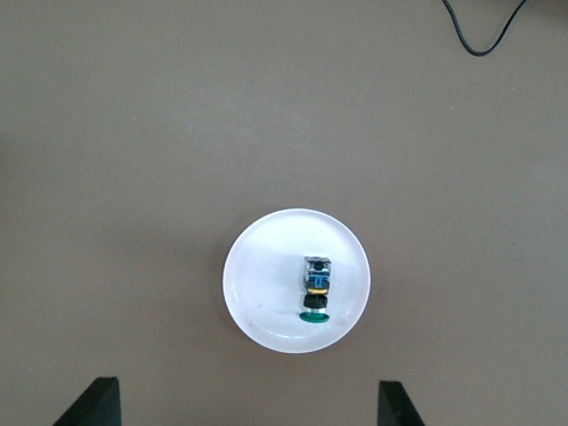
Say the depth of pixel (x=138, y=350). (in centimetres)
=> 56.2 centimeters
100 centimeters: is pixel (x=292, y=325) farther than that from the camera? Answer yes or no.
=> no
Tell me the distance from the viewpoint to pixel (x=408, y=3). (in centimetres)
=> 55.0 centimeters
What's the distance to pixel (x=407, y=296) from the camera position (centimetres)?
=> 57.4 centimeters
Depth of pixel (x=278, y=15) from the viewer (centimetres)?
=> 54.3 centimeters
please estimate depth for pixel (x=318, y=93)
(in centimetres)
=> 55.2 centimeters
